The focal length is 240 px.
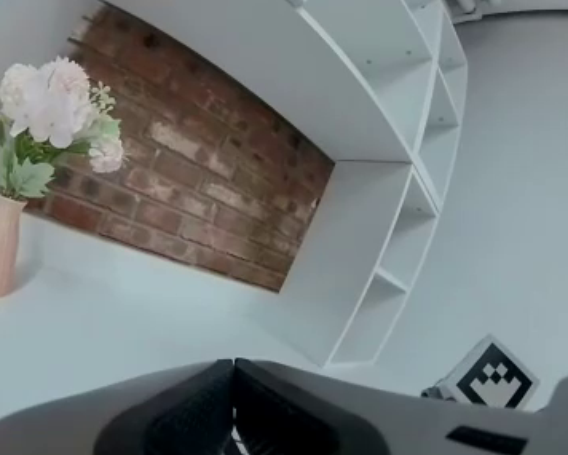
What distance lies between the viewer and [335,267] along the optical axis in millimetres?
603

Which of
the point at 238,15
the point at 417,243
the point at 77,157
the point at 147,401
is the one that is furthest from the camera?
the point at 417,243

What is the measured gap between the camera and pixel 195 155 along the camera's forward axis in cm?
54.5

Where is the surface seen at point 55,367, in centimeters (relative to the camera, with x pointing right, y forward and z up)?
(-23.1, 15.7, -15.0)

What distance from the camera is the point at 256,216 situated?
0.70 meters

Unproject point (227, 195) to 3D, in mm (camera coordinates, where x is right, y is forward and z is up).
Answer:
(-147, 622, 86)

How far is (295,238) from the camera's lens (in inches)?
32.17

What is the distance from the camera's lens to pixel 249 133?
626mm

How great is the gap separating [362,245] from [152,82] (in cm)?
61.2

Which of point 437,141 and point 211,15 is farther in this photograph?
point 437,141

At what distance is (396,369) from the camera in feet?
3.05

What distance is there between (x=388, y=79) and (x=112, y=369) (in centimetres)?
91.6

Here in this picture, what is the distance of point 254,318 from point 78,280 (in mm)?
456

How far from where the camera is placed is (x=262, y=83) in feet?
1.59

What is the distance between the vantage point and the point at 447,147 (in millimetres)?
780

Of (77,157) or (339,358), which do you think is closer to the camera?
(77,157)

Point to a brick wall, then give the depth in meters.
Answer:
(193, 163), 0.547 meters

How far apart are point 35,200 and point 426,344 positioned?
1343 mm
